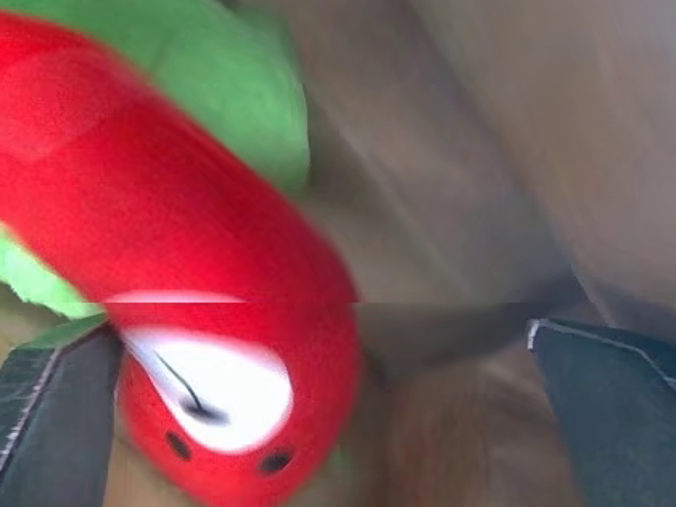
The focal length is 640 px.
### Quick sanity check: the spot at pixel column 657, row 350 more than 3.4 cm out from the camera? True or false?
True

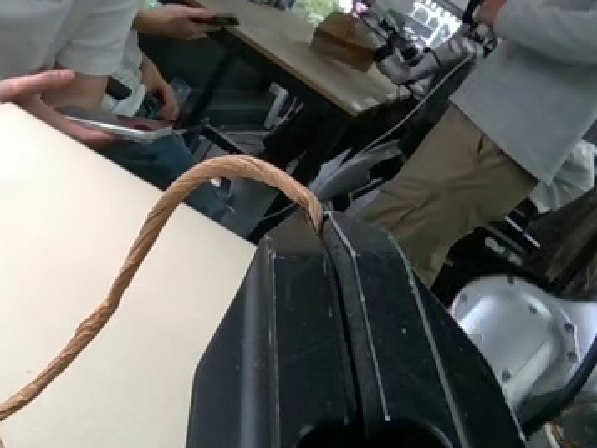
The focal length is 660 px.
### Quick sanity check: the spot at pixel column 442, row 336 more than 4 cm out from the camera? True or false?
True

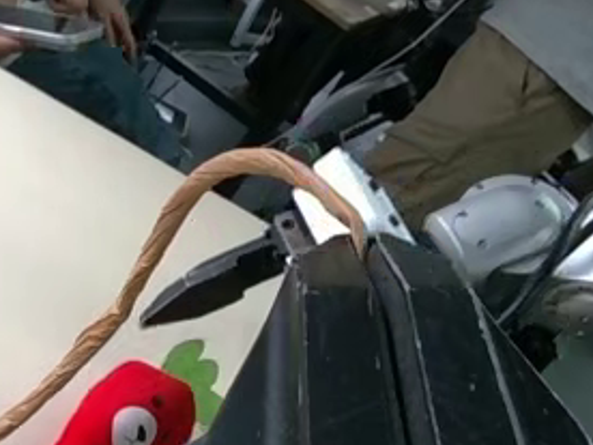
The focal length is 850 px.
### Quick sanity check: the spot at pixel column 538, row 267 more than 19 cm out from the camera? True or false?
True

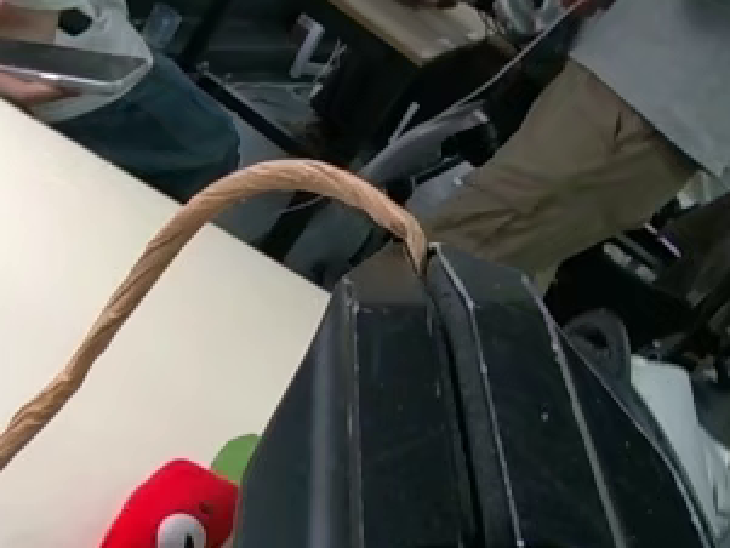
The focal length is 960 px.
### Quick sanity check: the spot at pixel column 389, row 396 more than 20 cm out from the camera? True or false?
False

